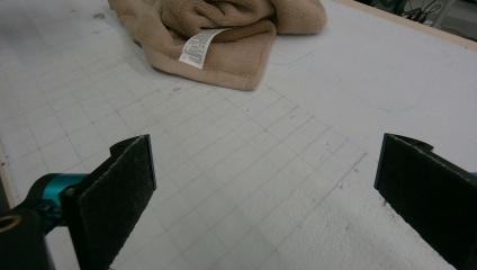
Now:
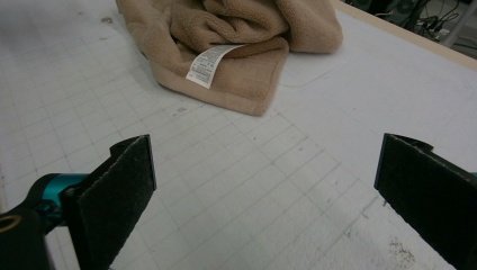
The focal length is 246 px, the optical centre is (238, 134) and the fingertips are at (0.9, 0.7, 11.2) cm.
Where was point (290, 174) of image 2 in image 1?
[283, 139]
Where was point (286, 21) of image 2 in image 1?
[271, 4]
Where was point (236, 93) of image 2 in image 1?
[228, 71]
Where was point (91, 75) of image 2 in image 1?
[87, 65]
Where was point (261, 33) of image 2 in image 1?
[248, 15]
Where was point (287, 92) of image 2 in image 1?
[276, 69]
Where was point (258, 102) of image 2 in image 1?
[249, 79]
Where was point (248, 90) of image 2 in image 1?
[239, 68]
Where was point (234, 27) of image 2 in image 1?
[222, 11]
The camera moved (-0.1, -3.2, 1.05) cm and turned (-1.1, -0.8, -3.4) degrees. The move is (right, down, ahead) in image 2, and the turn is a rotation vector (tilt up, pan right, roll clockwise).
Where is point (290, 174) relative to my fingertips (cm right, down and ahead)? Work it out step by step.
In image 1: (283, 139)
Lens distortion: small
With the camera's turn undone = (283, 139) rotated by (1.1, 0.8, 3.4) degrees = (286, 137)
Shift in y = 137 − 174 = -37 px
Pixels from centre = 137 − 134 = 3 px
Depth = (focal length × move down − pixels from centre × move ahead) ÷ shift = (246 × (-3.2) − 3 × 1.05) ÷ (-37) = (-787.2 − 3.15) ÷ (-37) = -790.35 ÷ (-37) = 21.4 cm
Right of the camera = (x − centre x) × depth ÷ focal length = (290 − 238) × 21.4 ÷ 246 = 4.5 cm
Down from the camera = (y − centre y) × depth ÷ focal length = (174 − 134) × 21.4 ÷ 246 = 3.5 cm
Offset = (right, down, depth) − fingertips = (4.5, 3.5, 21.4) − (0.9, 0.7, 11.2) = (3.6, 2.8, 10.2) cm
Would closing now pinch that exact spot? no
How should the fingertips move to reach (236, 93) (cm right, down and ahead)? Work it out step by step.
In image 1: (228, 71)
Lens distortion: small
With the camera's turn undone = (228, 71) rotated by (1.1, 0.8, 3.4) degrees = (235, 66)
Shift in y = 66 − 93 = -27 px
Pixels from centre = 66 − 134 = -68 px
Depth = (focal length × move down − pixels from centre × move ahead) ÷ shift = (246 × (-3.2) − (-68) × 1.05) ÷ (-27) = (-787.2 − (-71.4)) ÷ (-27) = -715.8 ÷ (-27) = 26.5 cm
Right of the camera = (x − centre x) × depth ÷ focal length = (236 − 238) × 26.5 ÷ 246 = -0.2 cm
Down from the camera = (y − centre y) × depth ÷ focal length = (93 − 134) × 26.5 ÷ 246 = -4.4 cm
Offset = (right, down, depth) − fingertips = (-0.2, -4.4, 26.5) − (0.9, 0.7, 11.2) = (-1.1, -5.1, 15.3) cm
Would closing now pinch that exact spot? no
